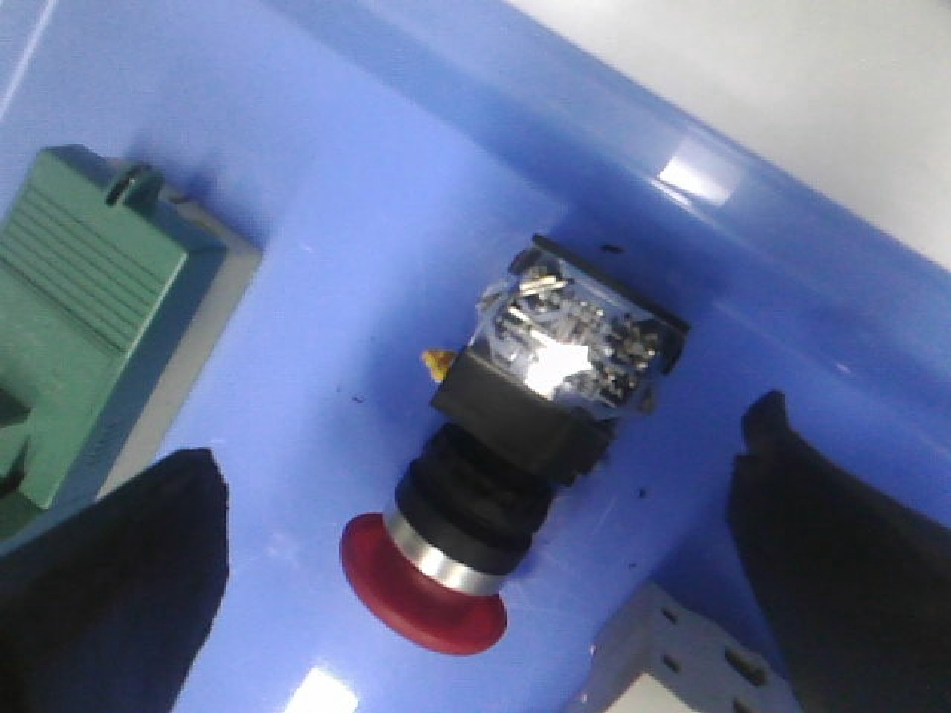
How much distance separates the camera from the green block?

141 millimetres

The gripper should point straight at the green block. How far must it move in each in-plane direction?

left: 70 millimetres, up: 32 millimetres

